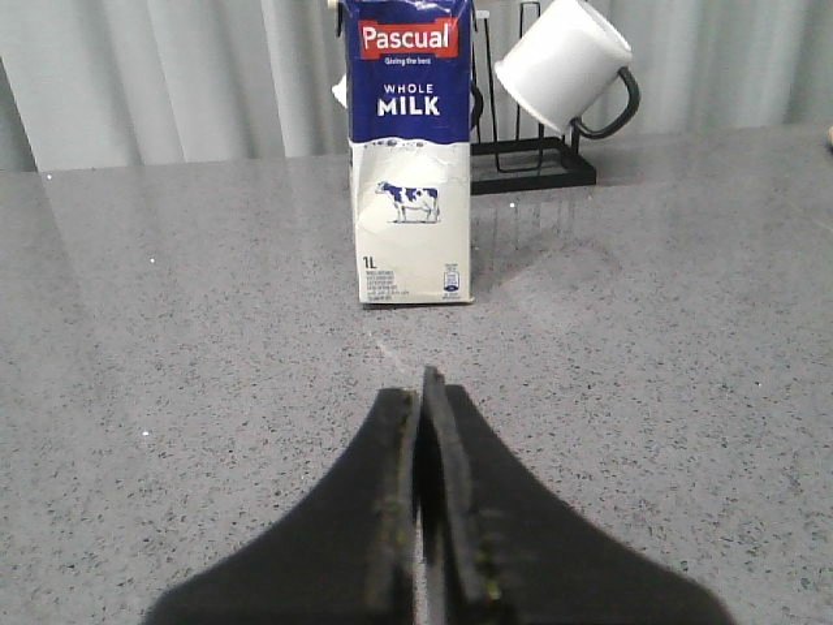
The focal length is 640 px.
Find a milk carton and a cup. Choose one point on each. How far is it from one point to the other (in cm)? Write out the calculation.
Milk carton: pixel (409, 46), depth ~ 35.0 cm
Cup: pixel (570, 52), depth ~ 53.2 cm
Offset across the image ~ 14.5 cm
Depth offset = 53.2 - 35.0 = 18.2 cm
Distance = sqrt(offset across the image**2 + depth offset**2) = sqrt(14.5**2 + 18.2**2) = 23.3 cm
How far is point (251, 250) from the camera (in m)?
0.53
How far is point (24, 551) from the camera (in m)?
0.27
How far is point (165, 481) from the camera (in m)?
0.30
